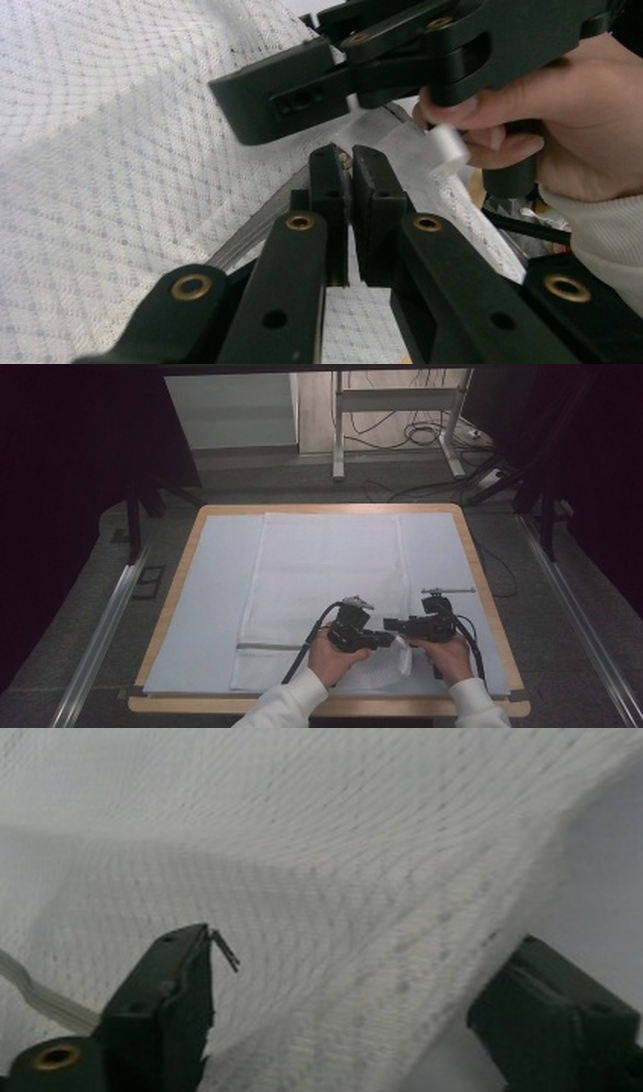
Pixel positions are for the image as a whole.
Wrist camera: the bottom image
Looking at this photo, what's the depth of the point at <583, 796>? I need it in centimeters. 11.3 centimeters
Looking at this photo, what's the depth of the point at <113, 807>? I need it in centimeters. 24.1 centimeters
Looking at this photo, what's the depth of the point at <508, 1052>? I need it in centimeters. 8.8 centimeters
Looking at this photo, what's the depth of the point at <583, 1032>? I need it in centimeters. 7.0 centimeters
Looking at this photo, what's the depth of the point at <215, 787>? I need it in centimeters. 21.3 centimeters
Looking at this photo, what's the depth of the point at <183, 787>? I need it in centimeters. 22.2 centimeters
